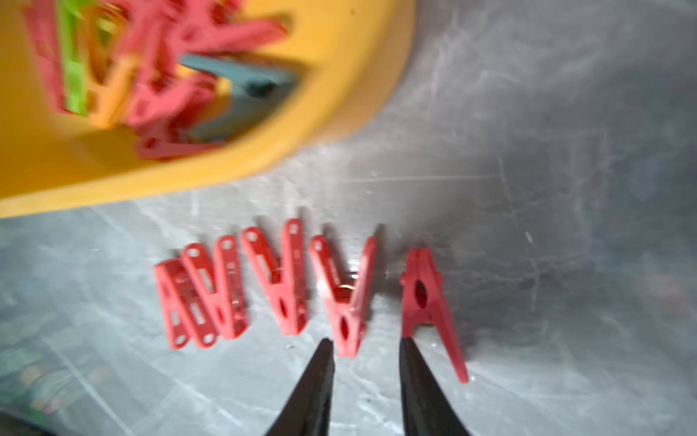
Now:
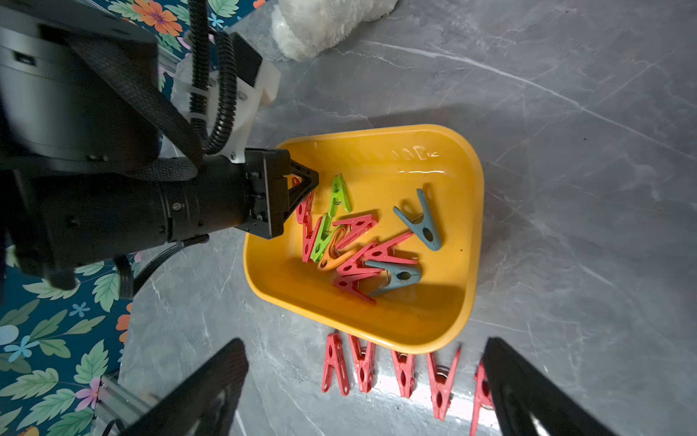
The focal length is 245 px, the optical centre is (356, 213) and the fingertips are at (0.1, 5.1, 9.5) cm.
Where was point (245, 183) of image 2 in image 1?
out of view
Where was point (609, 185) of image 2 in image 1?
out of view
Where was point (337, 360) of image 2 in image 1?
[181, 300]
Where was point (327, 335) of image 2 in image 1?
[157, 266]
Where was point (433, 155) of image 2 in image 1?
out of view
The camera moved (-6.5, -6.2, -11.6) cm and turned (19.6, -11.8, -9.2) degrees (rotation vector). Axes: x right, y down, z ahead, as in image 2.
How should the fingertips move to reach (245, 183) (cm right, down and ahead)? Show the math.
Match in image 1: out of view, so can't triangulate
Depth by eye ≈ 18.3 cm
Right of the camera = (x - centre x) · depth / focal length = (245 - 356) · 18.3 / 245 = -8.3 cm
Down from the camera = (y - centre y) · depth / focal length = (183 - 213) · 18.3 / 245 = -2.2 cm
From the fingertips = (right, down, depth) - fingertips = (-8.3, -2.2, 18.3) - (0.1, 5.1, 9.5) = (-8.4, -7.3, 8.8) cm
If I closed now, would that point be between the fingertips? no
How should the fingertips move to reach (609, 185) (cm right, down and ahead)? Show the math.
Match in image 1: out of view, so can't triangulate
Depth by eye ≈ 18.5 cm
Right of the camera = (x - centre x) · depth / focal length = (609 - 356) · 18.5 / 245 = 19.1 cm
Down from the camera = (y - centre y) · depth / focal length = (185 - 213) · 18.5 / 245 = -2.1 cm
From the fingertips = (right, down, depth) - fingertips = (19.1, -2.1, 18.5) - (0.1, 5.1, 9.5) = (19.0, -7.2, 9.0) cm
If I closed now, would that point be between the fingertips? no
